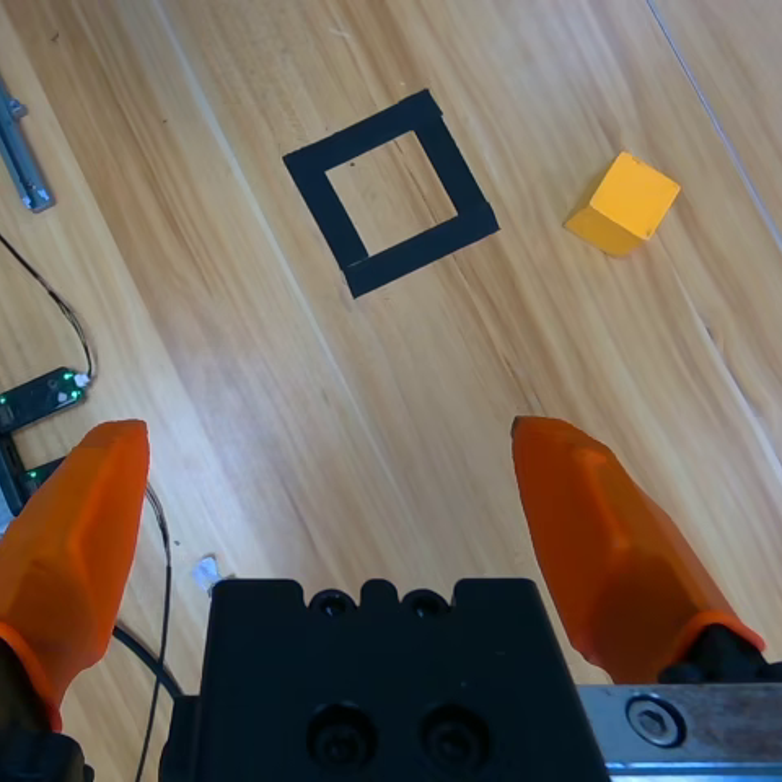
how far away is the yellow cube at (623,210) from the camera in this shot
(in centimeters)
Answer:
36.0 cm
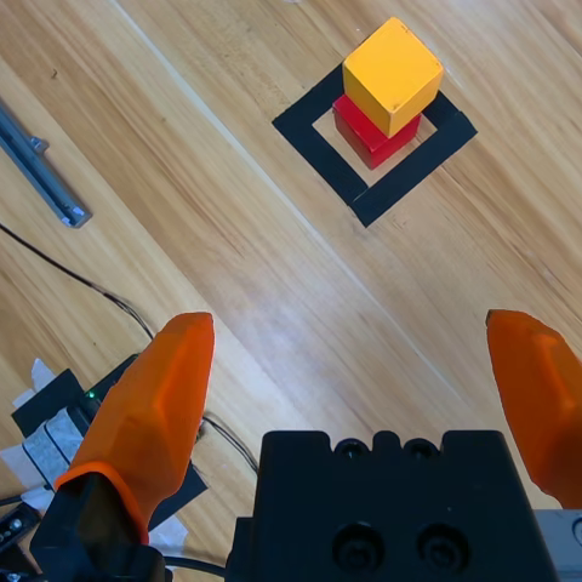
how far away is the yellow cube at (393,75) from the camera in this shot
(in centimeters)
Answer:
25.5 cm
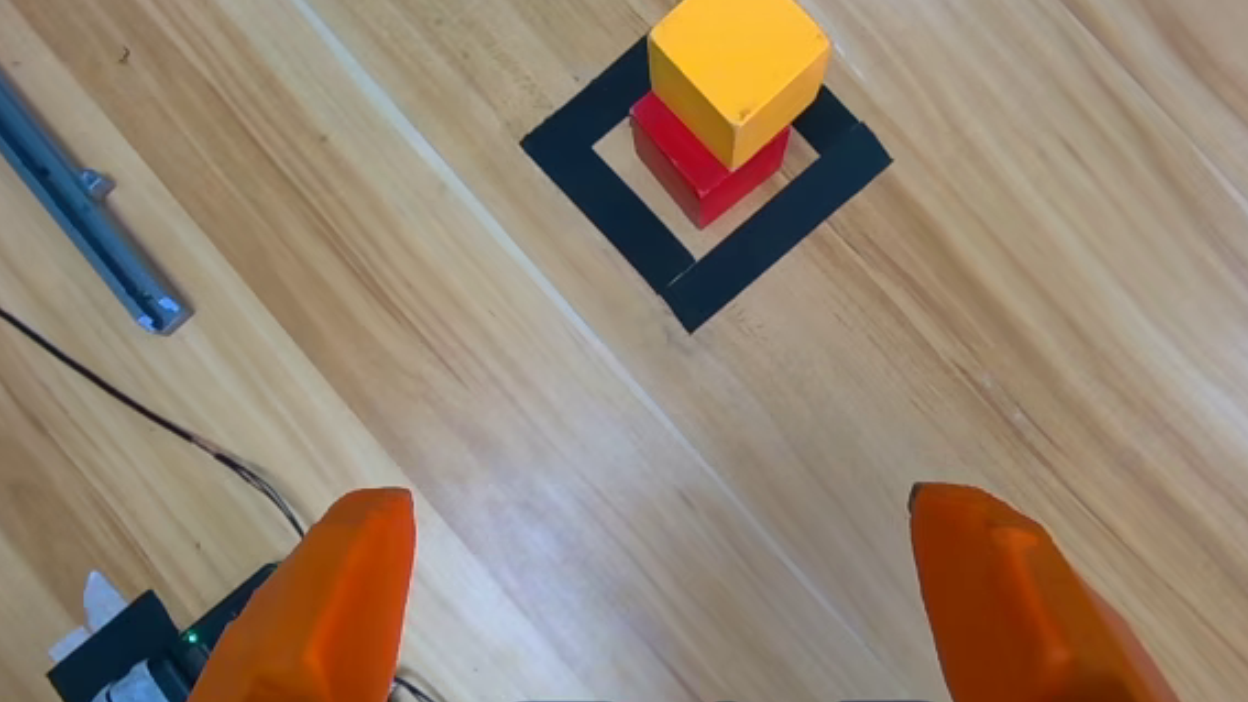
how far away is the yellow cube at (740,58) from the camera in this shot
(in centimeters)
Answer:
25.5 cm
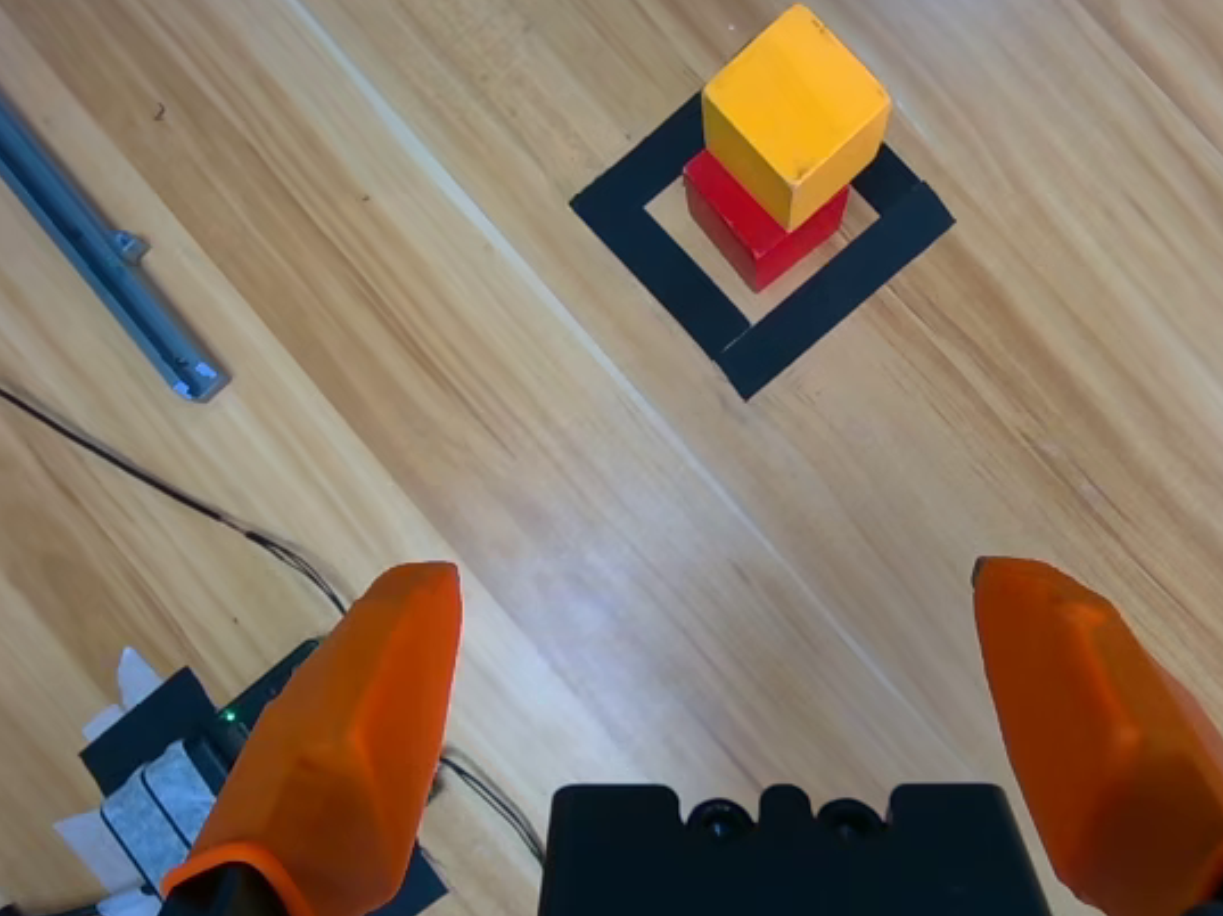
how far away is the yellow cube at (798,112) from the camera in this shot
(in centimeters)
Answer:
25.4 cm
